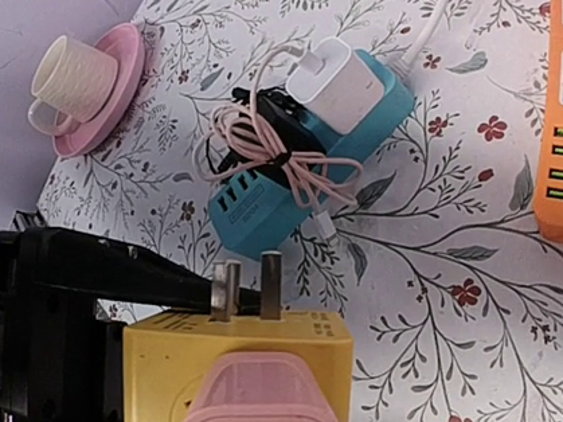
Give the depth of the spot at pixel (x=50, y=260) relative to the camera.
Answer: 14.4 centimeters.
Figure out whether the spot at pixel (x=92, y=27) or the spot at pixel (x=262, y=316) is nearer the camera.
Answer: The spot at pixel (x=262, y=316).
Tell me the distance from the camera to the spot at pixel (x=461, y=249).
Answer: 23.9 centimeters.
